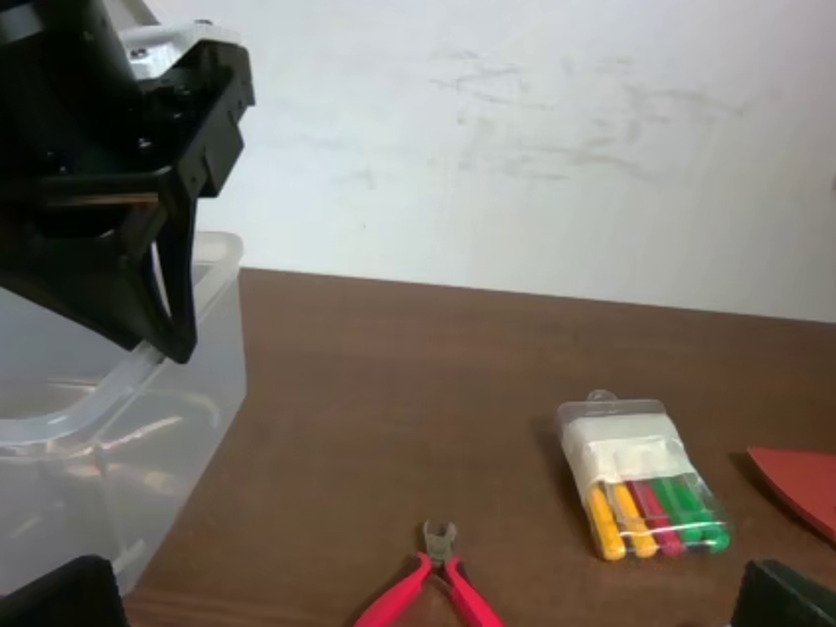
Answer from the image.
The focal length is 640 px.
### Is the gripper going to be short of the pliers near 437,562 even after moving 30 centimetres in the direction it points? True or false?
False

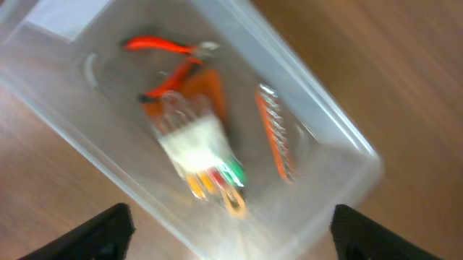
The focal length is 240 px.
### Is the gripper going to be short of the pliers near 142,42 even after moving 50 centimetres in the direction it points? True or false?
False

